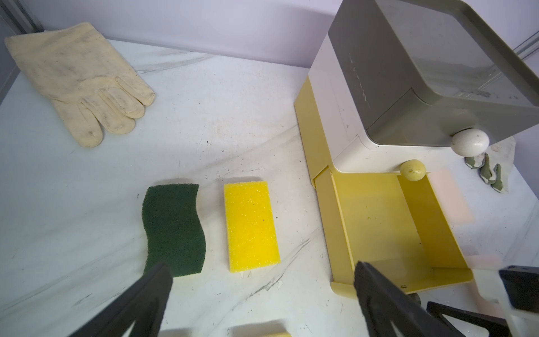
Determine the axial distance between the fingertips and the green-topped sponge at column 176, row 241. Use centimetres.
11.1 cm
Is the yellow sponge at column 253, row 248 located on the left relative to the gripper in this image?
yes
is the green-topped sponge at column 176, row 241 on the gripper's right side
no
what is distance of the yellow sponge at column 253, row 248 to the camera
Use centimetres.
25.9 cm
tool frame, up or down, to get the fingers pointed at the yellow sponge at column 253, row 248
down
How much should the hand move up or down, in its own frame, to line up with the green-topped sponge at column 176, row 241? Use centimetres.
down: 10.1 cm
